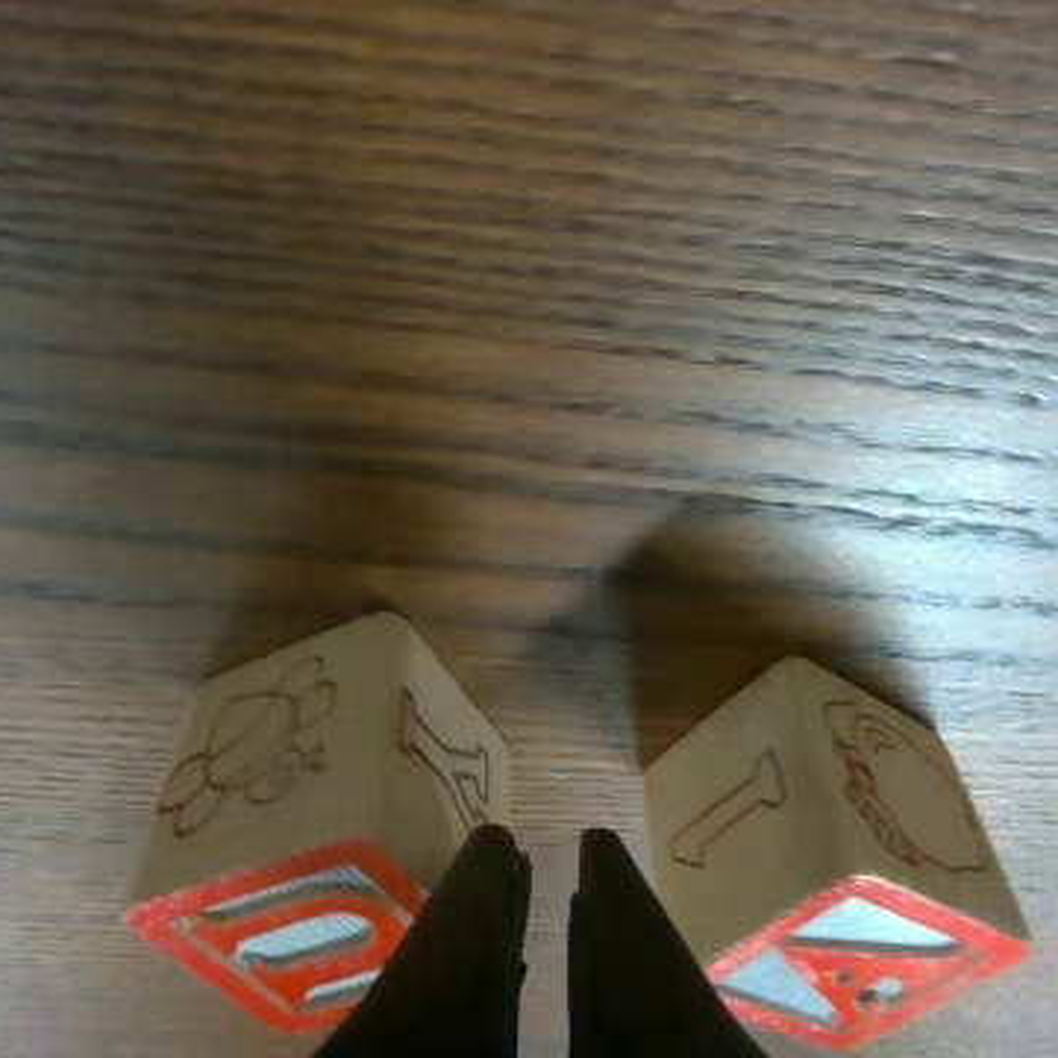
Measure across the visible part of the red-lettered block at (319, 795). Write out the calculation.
Actual size ≈ 4.1 cm
Edge pixels: (180, 963), (434, 658)
Size in pixels = √((434 − 180)² + (963 − 658)²) = 397 px
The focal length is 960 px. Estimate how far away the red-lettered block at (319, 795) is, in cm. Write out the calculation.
Distance = focal length × actual size ÷ size in pixels = 960 × 4.1 ÷ 397 = 9.9 cm
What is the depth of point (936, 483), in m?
0.102
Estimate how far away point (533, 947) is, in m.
0.156
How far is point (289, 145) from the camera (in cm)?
7.9
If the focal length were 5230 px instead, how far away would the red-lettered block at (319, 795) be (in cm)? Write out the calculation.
Distance = focal length × actual size ÷ size in pixels = 5230 × 4.1 ÷ 397 = 54.0 cm
